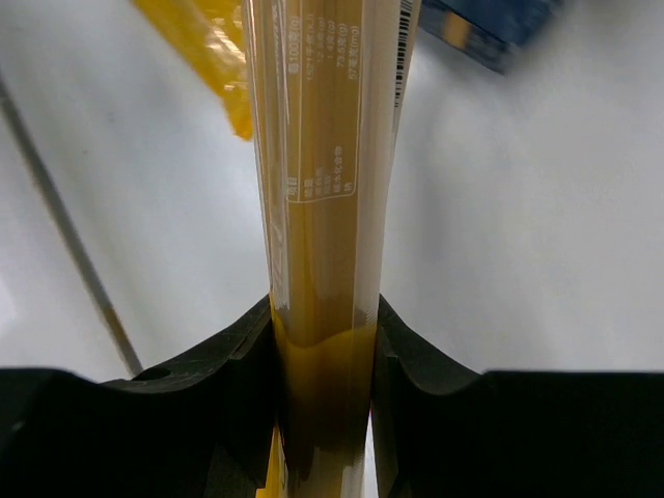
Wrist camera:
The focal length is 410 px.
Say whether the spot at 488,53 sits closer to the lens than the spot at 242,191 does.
yes
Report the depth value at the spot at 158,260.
14.1 in
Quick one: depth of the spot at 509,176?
11.3 in
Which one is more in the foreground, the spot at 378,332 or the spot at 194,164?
the spot at 378,332
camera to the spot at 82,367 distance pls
15.3 in
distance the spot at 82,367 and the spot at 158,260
5.6 in
